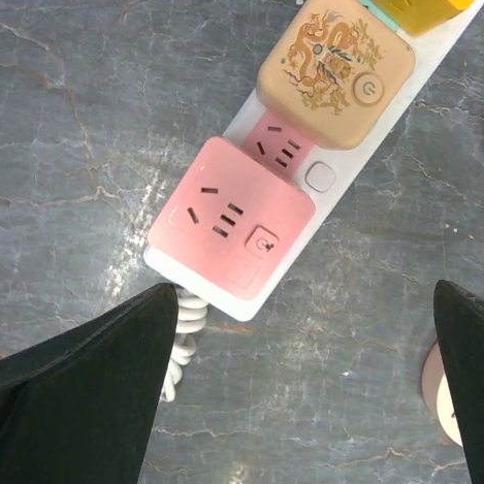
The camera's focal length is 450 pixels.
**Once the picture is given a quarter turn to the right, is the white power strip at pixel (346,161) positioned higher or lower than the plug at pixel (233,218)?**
Lower.

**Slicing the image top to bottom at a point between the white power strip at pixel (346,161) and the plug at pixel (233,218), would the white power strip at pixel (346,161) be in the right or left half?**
Right.

